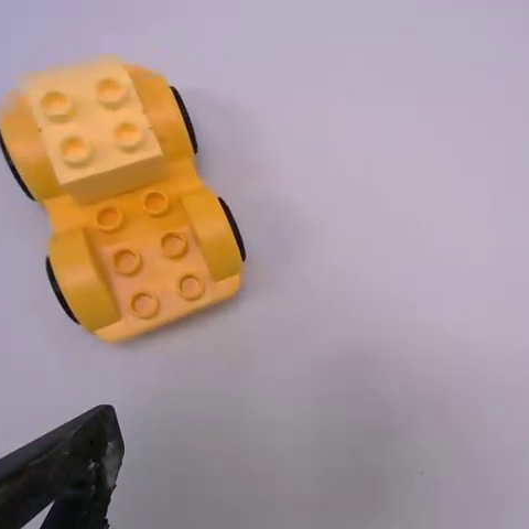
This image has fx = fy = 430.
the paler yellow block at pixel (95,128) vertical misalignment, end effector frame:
up 0.054 m
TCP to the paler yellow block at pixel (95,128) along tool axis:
0.070 m
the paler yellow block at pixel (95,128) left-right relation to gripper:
left
